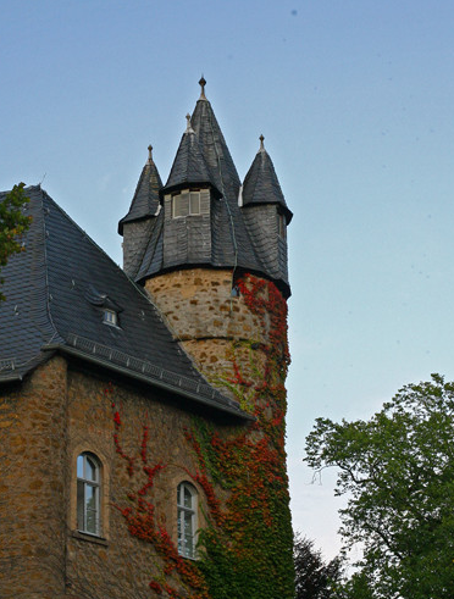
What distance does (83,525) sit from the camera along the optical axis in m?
21.1

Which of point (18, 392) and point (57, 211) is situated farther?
point (57, 211)

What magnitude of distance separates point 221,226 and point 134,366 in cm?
569

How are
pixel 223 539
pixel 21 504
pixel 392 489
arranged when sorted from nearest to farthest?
pixel 21 504 < pixel 223 539 < pixel 392 489

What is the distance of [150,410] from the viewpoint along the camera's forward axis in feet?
76.5

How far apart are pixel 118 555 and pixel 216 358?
550 centimetres

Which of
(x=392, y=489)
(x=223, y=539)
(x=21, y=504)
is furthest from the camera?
(x=392, y=489)

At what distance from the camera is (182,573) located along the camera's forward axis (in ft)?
74.8

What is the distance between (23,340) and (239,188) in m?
8.96

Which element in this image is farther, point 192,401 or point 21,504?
point 192,401

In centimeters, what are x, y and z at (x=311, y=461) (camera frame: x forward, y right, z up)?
(3055, 202, -387)

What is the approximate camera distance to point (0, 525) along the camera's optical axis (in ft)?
66.6

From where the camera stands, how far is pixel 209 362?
2577 cm

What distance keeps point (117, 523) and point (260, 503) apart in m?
3.83

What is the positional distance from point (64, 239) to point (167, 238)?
8.54ft

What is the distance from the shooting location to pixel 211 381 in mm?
25558

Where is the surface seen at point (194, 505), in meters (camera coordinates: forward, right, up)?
(23.83, -0.60, -3.84)

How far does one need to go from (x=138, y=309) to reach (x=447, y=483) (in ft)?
24.8

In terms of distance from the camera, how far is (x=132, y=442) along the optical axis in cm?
2268

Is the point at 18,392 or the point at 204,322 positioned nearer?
the point at 18,392

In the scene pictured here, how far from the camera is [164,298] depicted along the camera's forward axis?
88.1ft

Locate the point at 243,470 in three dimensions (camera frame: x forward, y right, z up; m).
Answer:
(24.70, 0.32, -3.30)

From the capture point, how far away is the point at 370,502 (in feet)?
95.1
